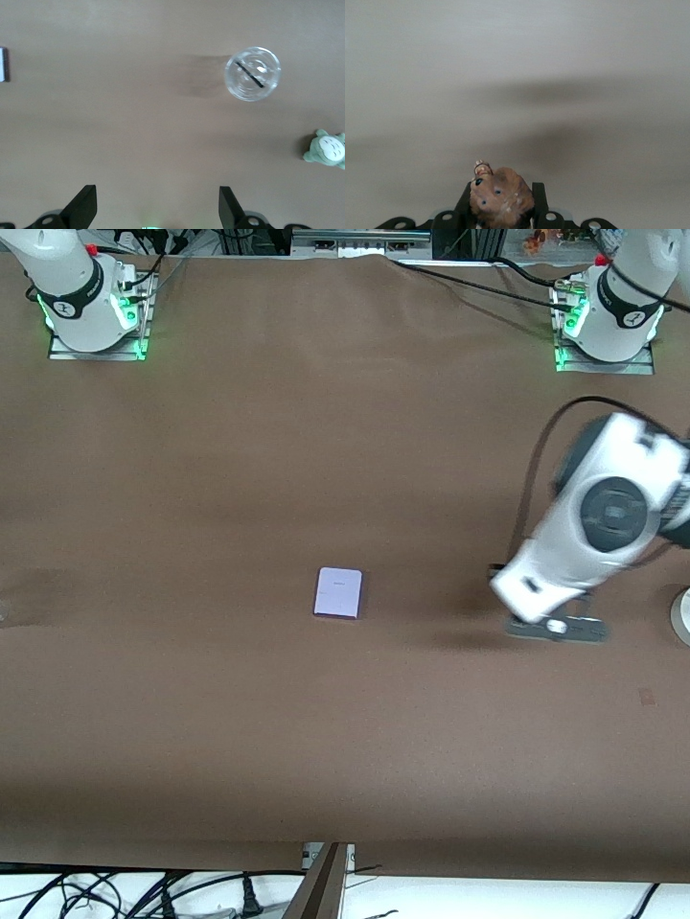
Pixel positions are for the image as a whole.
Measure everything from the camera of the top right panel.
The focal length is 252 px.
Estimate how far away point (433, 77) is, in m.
0.31
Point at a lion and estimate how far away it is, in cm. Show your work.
Pixel: (501, 203)
Endpoints: (470, 207), (533, 207)
Apparent size = 533 - 470 = 63 px
Actual size ≈ 3.3 cm
Depth = focal length · actual size / apparent size = 252 · 3.3 / 63 = 13.2 cm
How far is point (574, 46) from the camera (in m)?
0.30
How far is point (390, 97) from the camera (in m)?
0.32
